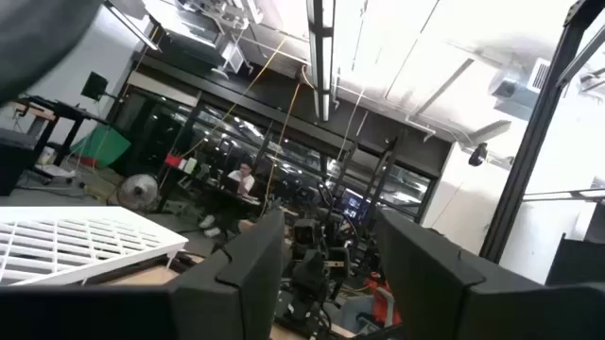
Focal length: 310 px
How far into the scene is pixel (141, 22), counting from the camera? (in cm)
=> 420.1 centimetres
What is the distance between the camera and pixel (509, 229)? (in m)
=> 0.726 metres
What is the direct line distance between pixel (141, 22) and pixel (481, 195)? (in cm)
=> 514.4 centimetres
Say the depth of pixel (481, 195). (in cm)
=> 392.9 centimetres
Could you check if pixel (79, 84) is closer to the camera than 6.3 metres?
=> Yes
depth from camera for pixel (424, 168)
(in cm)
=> 425.3 centimetres
